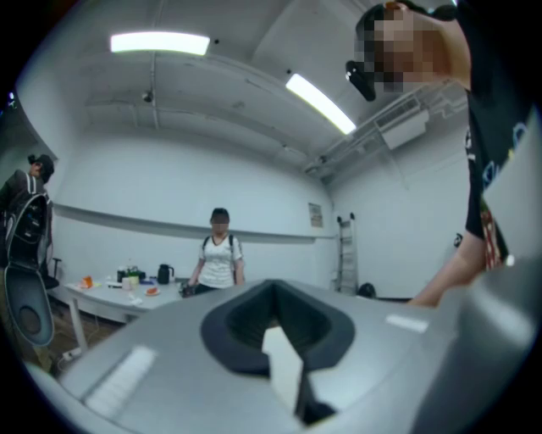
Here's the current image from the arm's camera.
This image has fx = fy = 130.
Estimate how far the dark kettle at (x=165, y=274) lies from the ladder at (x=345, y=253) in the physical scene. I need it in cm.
340.9 centimeters
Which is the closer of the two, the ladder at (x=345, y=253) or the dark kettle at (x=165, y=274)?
the dark kettle
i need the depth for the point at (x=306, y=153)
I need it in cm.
256.2 centimeters
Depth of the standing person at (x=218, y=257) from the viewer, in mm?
1076 millimeters
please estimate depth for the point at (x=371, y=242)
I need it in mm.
2380 millimeters
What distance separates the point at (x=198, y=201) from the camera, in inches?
65.3 inches
